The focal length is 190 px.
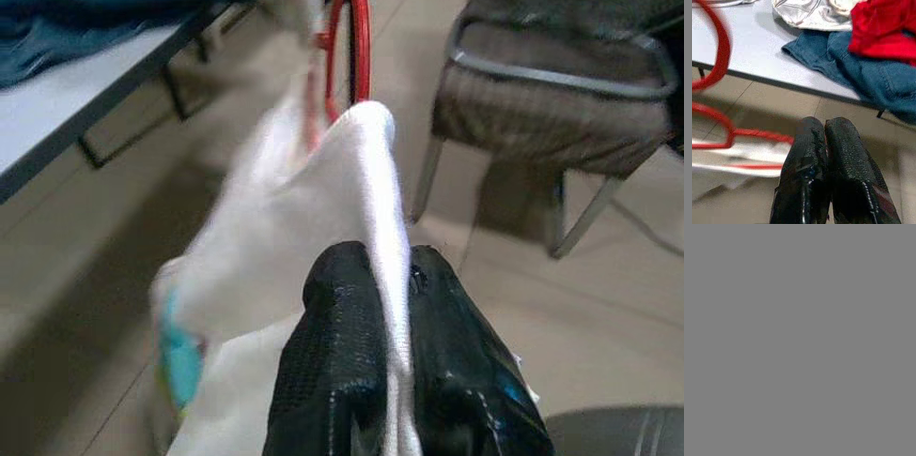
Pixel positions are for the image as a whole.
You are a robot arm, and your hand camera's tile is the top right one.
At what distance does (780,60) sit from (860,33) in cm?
17.1

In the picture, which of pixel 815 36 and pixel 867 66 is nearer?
pixel 867 66

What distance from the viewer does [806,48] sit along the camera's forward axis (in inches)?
16.38

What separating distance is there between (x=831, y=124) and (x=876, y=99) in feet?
0.808

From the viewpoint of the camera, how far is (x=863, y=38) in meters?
0.334

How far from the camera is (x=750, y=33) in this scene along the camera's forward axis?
1.563 feet

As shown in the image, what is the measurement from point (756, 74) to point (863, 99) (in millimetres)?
207

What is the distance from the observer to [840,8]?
0.460 m

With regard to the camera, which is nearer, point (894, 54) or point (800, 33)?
point (894, 54)

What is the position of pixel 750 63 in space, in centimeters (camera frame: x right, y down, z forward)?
(-11.0, -9.9, 38.6)

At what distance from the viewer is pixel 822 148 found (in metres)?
0.068

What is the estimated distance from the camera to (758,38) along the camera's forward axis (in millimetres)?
459

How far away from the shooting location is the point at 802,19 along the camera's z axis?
18.75 inches

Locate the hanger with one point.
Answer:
(701, 84)

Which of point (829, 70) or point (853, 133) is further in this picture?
point (829, 70)

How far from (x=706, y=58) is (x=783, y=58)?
15.6 cm

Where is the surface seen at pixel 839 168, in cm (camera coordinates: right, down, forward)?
(1.2, 1.8, 6.0)

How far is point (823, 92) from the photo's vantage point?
0.353 meters
